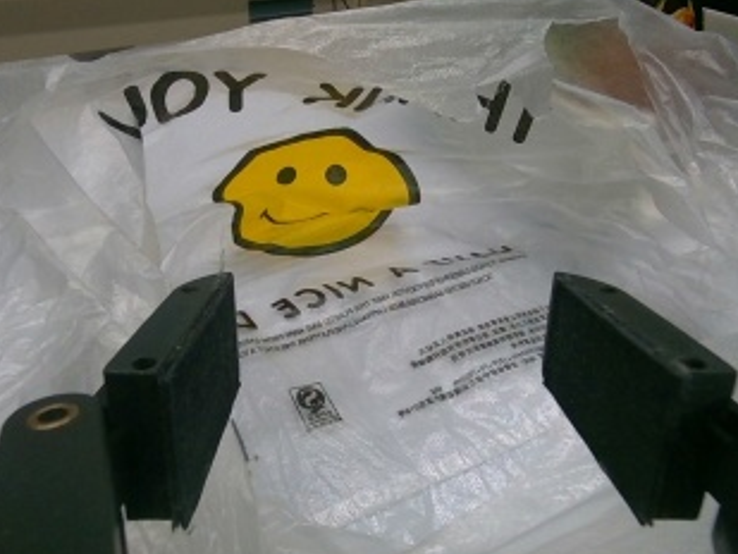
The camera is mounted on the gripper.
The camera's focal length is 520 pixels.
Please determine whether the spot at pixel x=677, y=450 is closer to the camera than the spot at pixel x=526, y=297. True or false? true
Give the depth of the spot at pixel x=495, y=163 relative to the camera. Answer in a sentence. The spot at pixel x=495, y=163 is at a depth of 28.1 centimetres.
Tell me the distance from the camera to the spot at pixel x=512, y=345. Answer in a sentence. The range from the camera to the spot at pixel x=512, y=345 is 24.9 centimetres.
